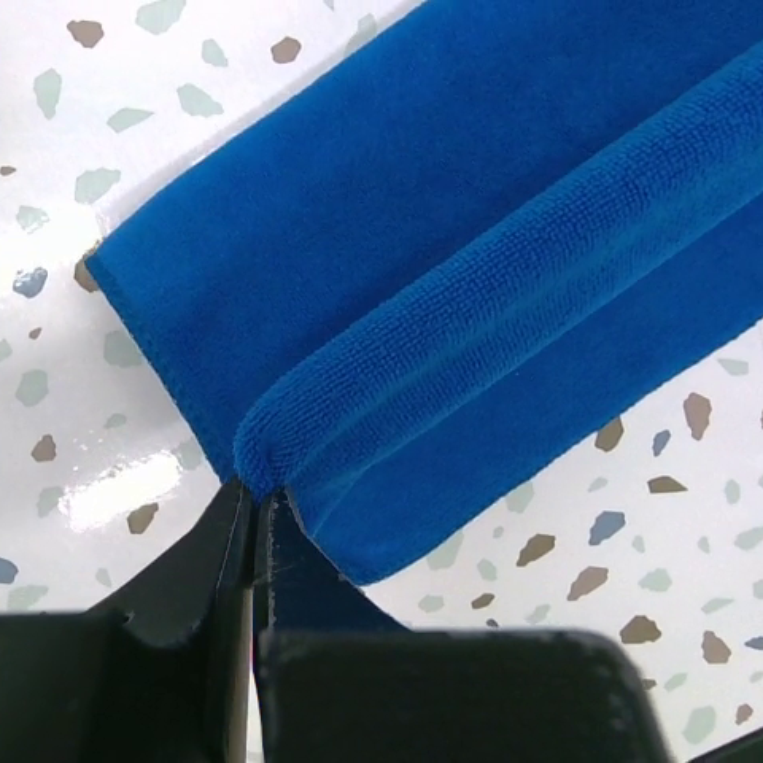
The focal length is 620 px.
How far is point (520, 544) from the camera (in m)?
0.260
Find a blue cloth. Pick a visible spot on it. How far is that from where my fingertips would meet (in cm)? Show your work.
Where the fingertips would meet: at (257, 489), depth: about 14.8 cm
Blue cloth: at (388, 333), depth: about 13.9 cm
Ahead = object depth - fingertip depth = 13.9 - 14.8 = -0.9 cm
Right of the fingertips: about 3.0 cm
Down from the fingertips: about -3.6 cm
Straight-line distance = sqrt(ahead^2 + right^2 + down^2) = sqrt((-0.9)^2 + 3.0^2 + (-3.6)^2) = 4.8 cm
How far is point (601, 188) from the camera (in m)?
0.147
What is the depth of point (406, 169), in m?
0.210
